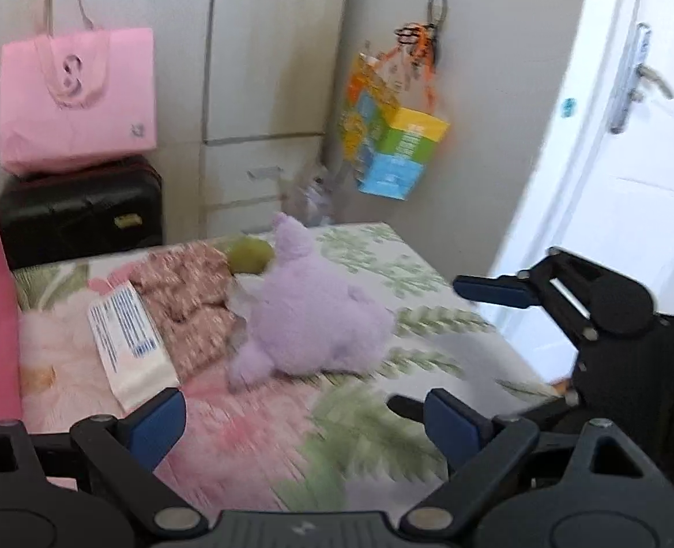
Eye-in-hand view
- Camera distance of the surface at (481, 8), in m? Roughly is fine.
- I'd say 0.63 m.
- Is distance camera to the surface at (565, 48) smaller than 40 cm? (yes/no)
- No
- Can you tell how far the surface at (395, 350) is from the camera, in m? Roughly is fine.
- 0.33 m, roughly.
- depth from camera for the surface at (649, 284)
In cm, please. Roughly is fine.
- Maybe 115 cm.
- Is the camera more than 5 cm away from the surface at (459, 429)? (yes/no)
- Yes
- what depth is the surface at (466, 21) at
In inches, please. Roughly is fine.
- Looks like 27 in.
